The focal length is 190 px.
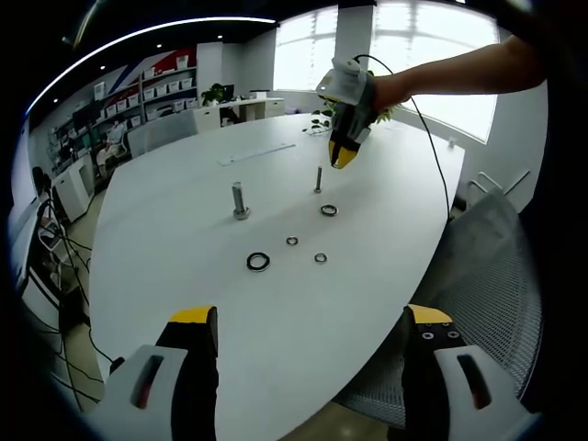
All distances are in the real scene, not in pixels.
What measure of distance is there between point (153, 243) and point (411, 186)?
0.636 m

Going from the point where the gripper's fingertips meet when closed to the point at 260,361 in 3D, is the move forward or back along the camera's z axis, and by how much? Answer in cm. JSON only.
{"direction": "forward", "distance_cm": 5.2}

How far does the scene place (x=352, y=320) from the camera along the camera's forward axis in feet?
0.694

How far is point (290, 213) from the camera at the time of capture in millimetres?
363

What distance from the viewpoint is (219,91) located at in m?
2.516

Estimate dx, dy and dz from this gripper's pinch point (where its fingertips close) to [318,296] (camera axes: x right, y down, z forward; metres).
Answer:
(0.013, 0.032, 0.121)

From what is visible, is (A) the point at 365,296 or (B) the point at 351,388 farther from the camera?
(A) the point at 365,296

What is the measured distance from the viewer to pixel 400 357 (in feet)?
0.555

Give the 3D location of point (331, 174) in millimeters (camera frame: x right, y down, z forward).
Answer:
(69, -137, 507)

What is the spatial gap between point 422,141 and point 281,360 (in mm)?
1436

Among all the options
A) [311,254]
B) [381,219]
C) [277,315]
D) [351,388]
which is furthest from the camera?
[381,219]

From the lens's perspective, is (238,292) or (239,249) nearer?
(238,292)

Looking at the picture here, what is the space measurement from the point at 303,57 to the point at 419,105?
234.3cm

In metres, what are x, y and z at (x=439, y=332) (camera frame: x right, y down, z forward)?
(0.067, 0.054, 0.070)

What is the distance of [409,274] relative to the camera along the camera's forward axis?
0.265 metres

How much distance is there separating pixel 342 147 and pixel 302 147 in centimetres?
39.9

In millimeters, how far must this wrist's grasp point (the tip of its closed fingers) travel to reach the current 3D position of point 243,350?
123

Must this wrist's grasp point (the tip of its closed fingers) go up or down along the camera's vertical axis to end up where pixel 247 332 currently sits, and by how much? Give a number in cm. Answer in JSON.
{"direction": "down", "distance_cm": 6.4}

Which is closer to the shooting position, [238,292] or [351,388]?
[351,388]

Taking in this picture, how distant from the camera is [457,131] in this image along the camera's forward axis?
1.635 metres

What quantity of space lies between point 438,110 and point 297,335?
2767 millimetres

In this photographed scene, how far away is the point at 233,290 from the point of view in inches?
9.18

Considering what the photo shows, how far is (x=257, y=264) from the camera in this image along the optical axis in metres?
0.269

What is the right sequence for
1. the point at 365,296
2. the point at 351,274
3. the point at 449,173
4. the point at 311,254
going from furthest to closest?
the point at 449,173
the point at 311,254
the point at 351,274
the point at 365,296

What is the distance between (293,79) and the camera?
308.3 cm

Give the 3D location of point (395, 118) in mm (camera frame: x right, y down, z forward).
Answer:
(1227, -1449, 2173)

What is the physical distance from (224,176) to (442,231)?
54.7 cm
